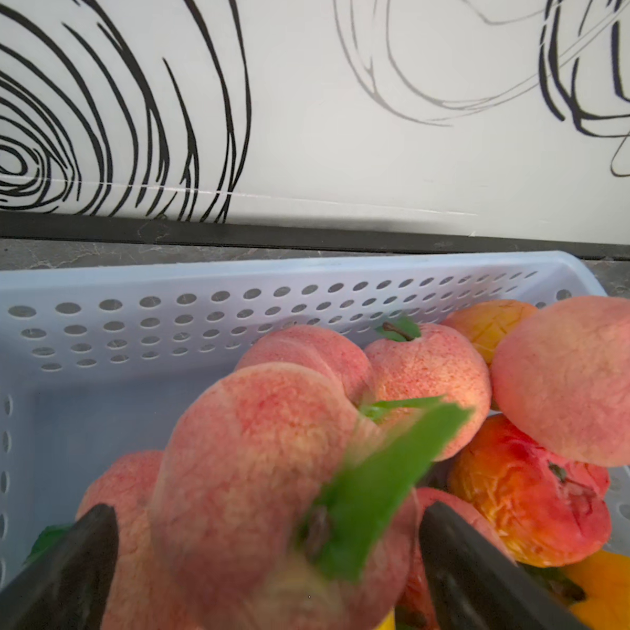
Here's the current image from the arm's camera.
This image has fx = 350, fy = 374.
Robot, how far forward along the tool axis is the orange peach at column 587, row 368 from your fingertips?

5.5 cm from the fingertips.

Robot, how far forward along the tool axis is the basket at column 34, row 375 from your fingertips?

7.2 cm from the fingertips.

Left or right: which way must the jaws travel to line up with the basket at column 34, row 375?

Left, no doubt.

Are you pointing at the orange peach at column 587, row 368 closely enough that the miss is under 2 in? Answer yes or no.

No.

